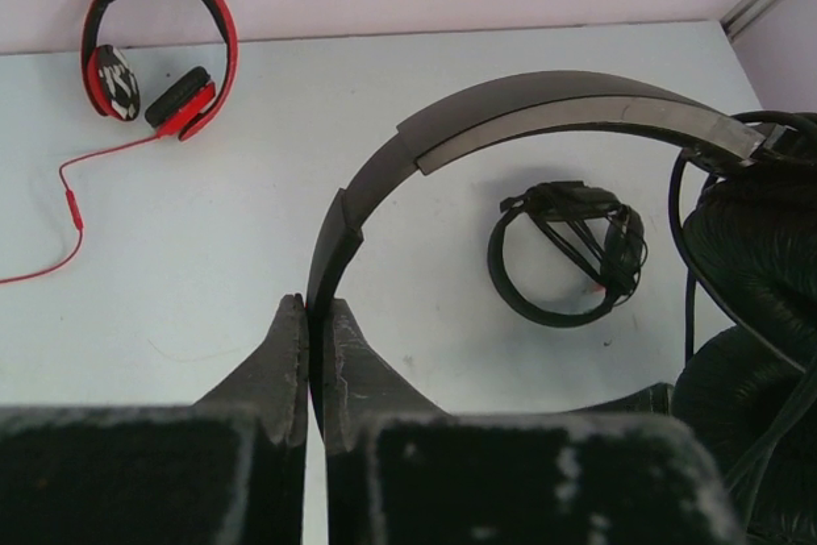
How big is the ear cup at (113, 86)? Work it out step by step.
Real size: about 8.4 cm
Edges: (104, 45), (121, 119)
Size in pixels = sqrt((121 - 104)^2 + (119 - 45)^2) = 76 px
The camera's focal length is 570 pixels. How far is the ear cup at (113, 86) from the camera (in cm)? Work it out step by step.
Distance = focal length * real size / size in pixels = 570 * 8.4 / 76 = 63.0 cm
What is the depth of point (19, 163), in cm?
64.0
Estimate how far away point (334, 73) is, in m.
0.742
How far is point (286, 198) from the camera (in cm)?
66.8
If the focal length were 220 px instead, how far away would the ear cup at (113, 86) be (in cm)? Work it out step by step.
Distance = focal length * real size / size in pixels = 220 * 8.4 / 76 = 24.3 cm
